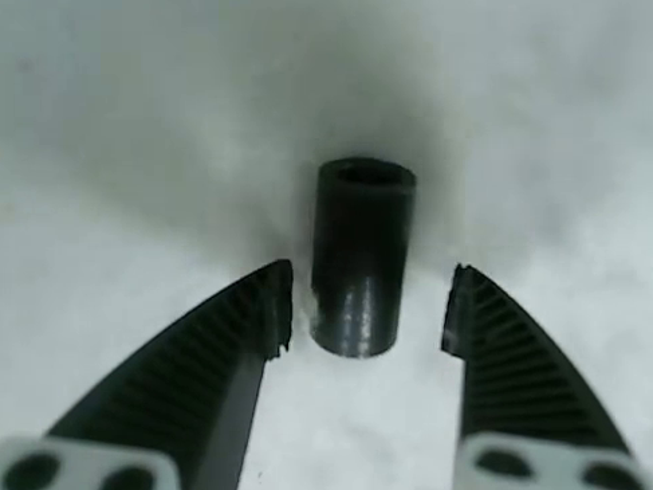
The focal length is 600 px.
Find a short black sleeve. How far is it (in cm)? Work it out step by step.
Position in the image: (360, 257)
Endpoints: (347, 357), (369, 159)
Size in pixels = √((369 - 347)² + (357 - 159)²) = 199 px
Real size ≈ 3.8 cm
Depth = focal length · real size / size in pixels = 600 · 3.8 / 199 = 11.5 cm
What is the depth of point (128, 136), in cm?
11.6
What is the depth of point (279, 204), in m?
0.12
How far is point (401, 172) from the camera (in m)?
0.12
